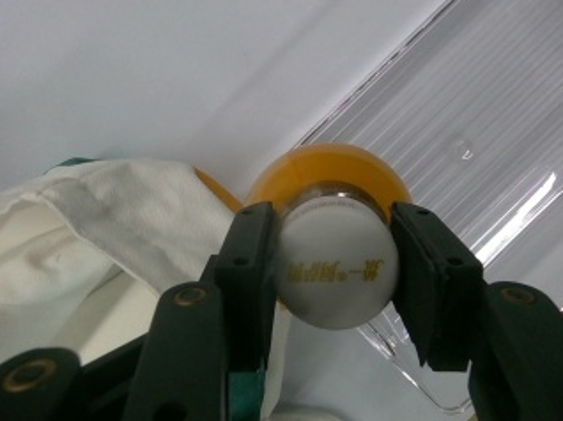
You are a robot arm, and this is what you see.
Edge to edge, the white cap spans three centimetres.
